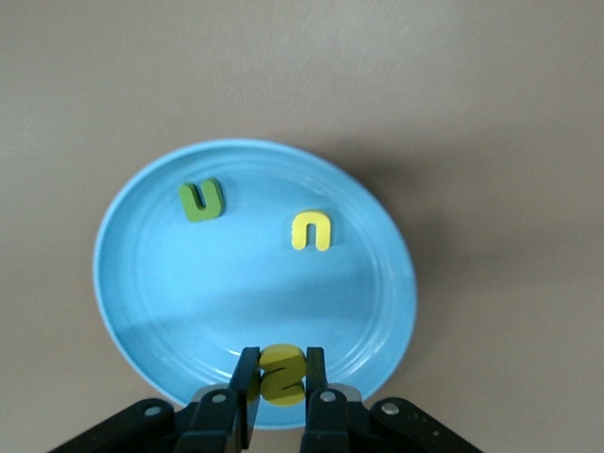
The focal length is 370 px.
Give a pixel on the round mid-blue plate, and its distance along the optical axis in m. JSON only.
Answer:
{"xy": [131, 283], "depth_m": 0.239}

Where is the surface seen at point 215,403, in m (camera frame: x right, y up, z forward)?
(-0.028, -0.054, 0.114)

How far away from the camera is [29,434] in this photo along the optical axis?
31.5cm

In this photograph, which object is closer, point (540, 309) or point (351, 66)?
point (351, 66)

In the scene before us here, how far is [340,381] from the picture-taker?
246 millimetres

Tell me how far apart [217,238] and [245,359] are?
0.327ft

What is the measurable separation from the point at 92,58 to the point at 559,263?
301 mm

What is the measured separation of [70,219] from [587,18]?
1.041 ft

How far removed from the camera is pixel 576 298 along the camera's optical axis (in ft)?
0.746

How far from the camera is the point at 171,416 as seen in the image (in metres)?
0.111

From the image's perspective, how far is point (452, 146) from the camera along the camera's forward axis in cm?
20.5

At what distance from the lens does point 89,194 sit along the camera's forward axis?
9.27 inches

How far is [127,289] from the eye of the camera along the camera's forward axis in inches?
9.41

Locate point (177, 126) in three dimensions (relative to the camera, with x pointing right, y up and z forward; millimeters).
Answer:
(-75, 61, 216)

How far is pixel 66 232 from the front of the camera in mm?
246

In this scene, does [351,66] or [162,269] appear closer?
[351,66]

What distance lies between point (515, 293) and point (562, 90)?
12.1 cm

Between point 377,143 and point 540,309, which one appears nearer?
point 377,143
